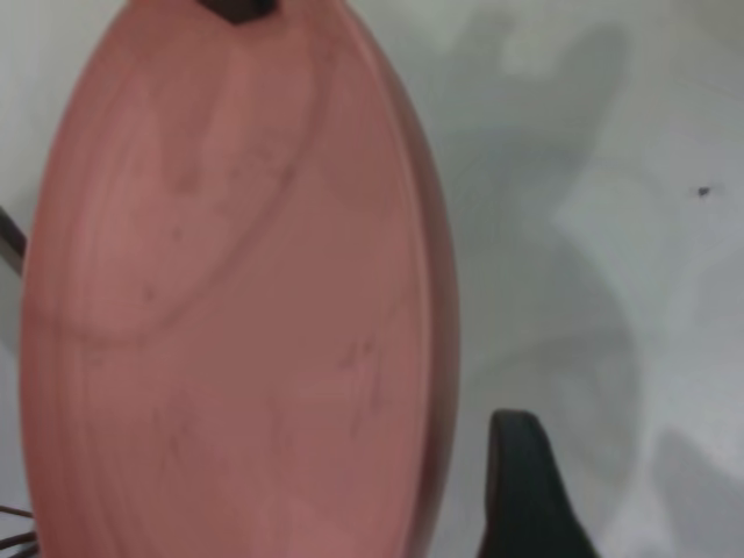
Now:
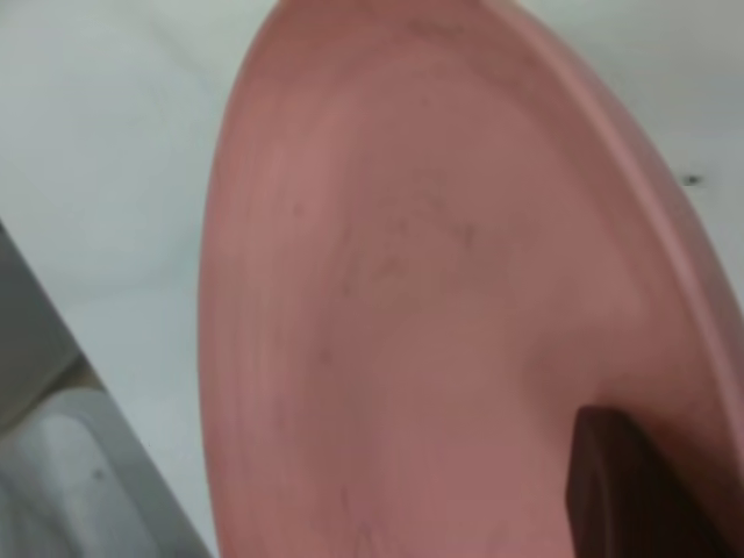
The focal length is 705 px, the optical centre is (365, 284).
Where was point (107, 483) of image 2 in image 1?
out of view
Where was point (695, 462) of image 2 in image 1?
on the gripper
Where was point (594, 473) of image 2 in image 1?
on the gripper
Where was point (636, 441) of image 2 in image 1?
on the gripper
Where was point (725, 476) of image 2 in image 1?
on the gripper
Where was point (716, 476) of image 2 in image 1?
on the gripper
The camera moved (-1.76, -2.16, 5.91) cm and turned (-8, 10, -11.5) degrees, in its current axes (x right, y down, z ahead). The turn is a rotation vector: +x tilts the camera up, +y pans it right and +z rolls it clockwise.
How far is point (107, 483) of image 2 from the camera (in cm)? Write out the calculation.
Same point in image 1: out of view, so can't triangulate
Estimated depth ≈ 62.8 cm
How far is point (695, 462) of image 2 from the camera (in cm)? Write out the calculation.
Same point in image 1: it moves with the camera, so can't triangulate
Estimated depth ≈ 11.9 cm
